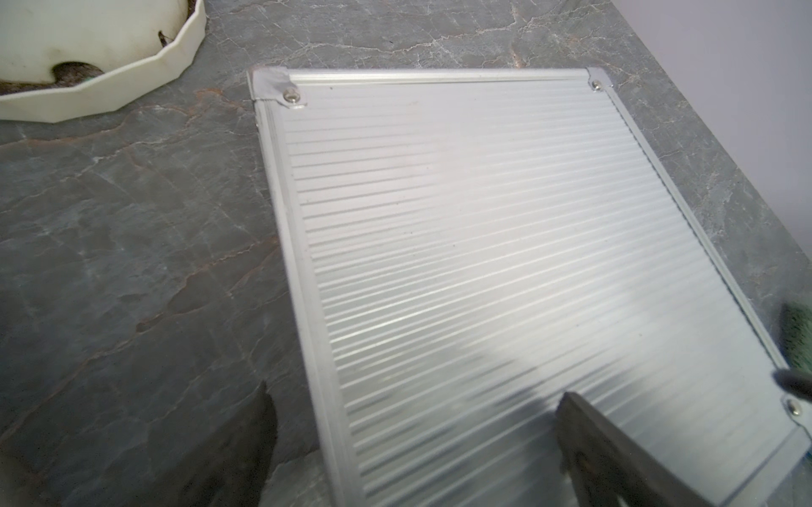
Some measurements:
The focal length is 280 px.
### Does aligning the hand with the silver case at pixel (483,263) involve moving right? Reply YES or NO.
YES

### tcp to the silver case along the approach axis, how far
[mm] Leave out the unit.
35

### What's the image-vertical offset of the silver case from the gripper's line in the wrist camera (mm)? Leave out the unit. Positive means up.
34

